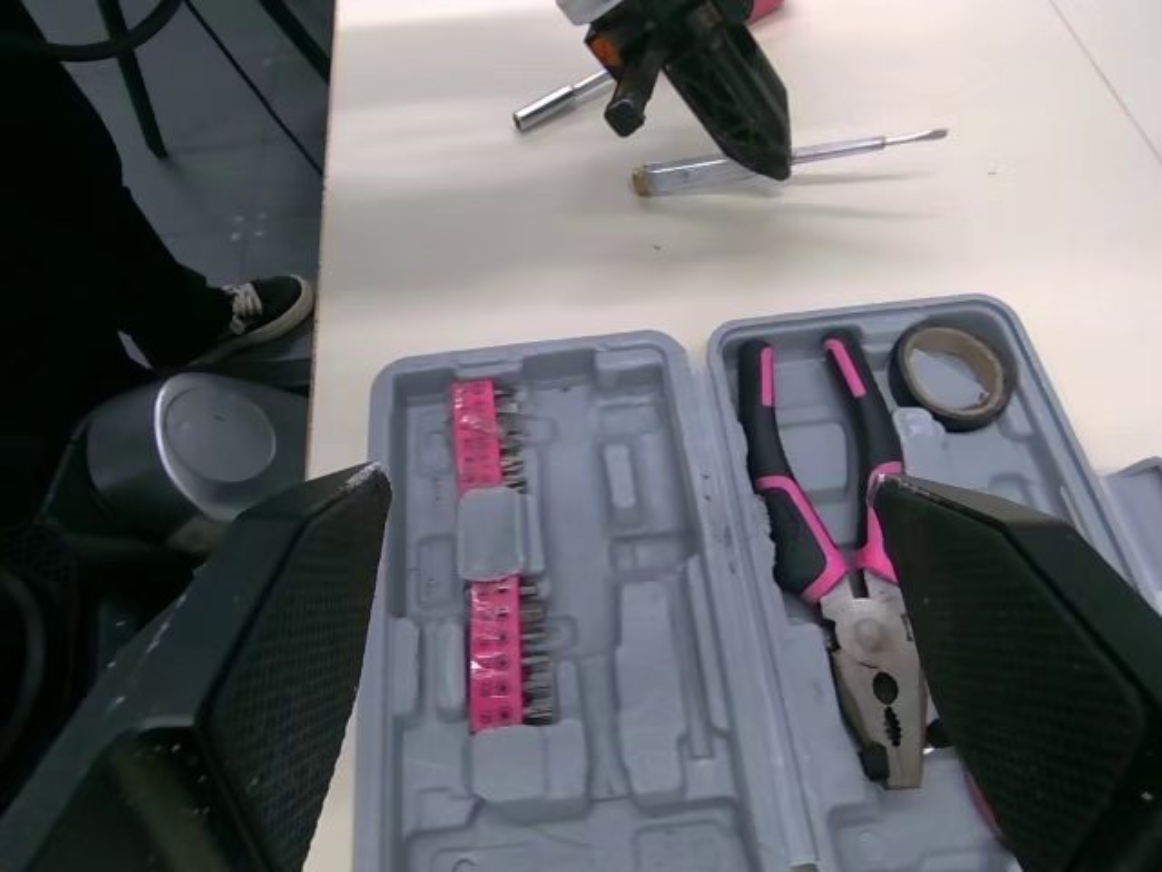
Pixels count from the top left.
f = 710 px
Input: If the robot visits the tape roll first and then the pink bit strip, which way does it travel between them, left or right?
Output: left
Input: Is the tape roll farther from the left or right edge of the photo?
Output: left
Input: If you convert top-origin pixel y to y-up coordinates using y' = height - y, which has the smaller y', the pink bit strip or the tape roll?
Output: the pink bit strip
